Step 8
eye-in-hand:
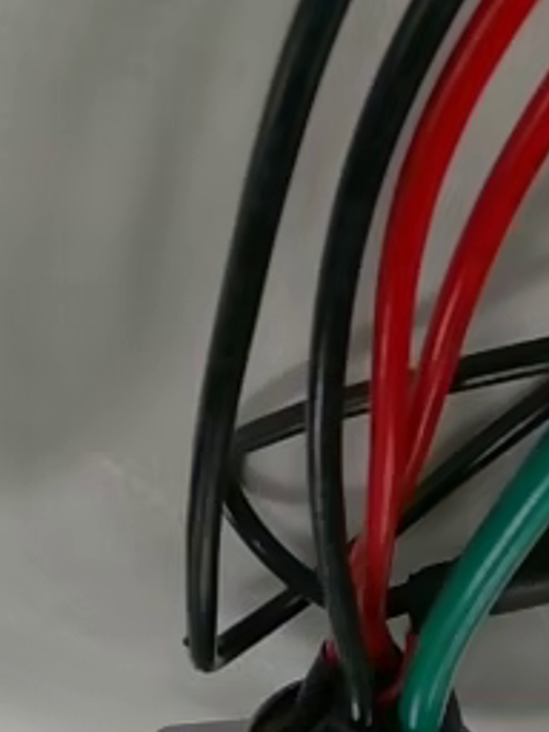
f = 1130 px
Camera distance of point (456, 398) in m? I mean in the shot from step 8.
0.082 meters
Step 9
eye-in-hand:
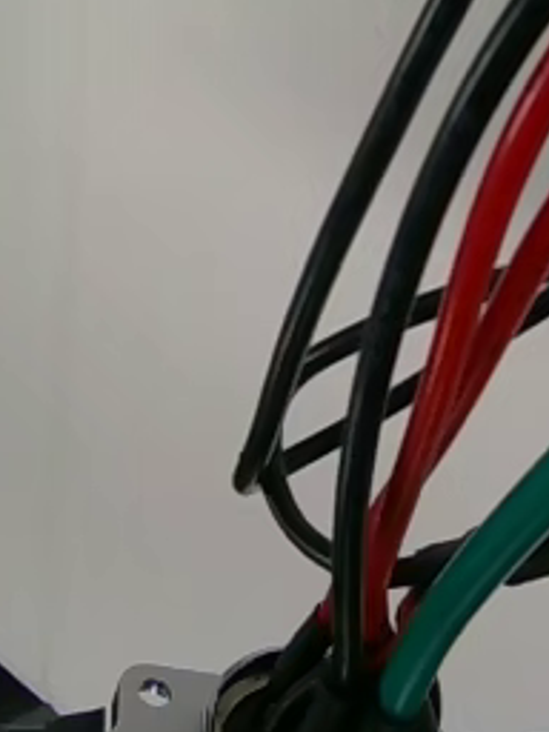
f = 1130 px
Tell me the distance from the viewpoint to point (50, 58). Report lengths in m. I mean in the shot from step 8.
0.069 meters
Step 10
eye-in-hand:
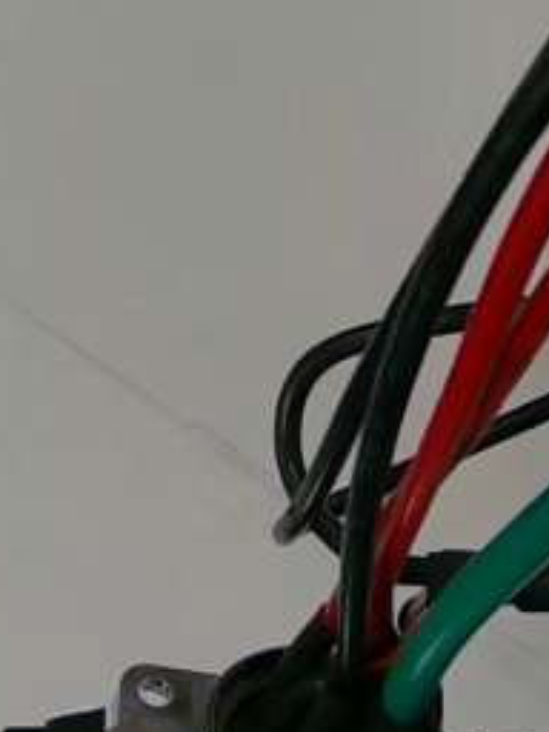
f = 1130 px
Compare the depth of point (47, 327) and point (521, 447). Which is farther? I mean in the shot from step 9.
point (47, 327)
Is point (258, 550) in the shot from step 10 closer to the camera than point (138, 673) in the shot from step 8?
no
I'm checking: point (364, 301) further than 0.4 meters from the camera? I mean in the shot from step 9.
no
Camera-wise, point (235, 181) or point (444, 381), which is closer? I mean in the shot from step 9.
point (444, 381)
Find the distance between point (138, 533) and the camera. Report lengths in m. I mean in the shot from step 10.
0.346 meters
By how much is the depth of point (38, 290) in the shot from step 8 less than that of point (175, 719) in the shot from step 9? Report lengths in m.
0.026 meters
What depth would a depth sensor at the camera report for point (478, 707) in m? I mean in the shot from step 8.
0.115 meters
